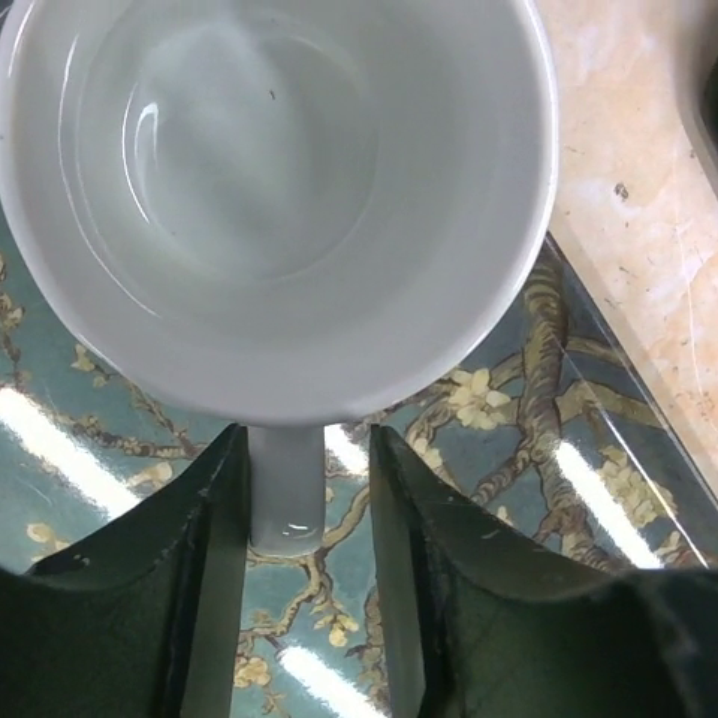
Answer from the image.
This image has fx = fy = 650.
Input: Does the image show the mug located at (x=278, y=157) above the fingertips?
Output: Yes.
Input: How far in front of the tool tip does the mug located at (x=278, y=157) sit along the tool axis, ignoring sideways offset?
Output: Something like 7.6 cm.
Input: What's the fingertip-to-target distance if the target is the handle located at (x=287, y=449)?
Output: I estimate 2.5 cm.
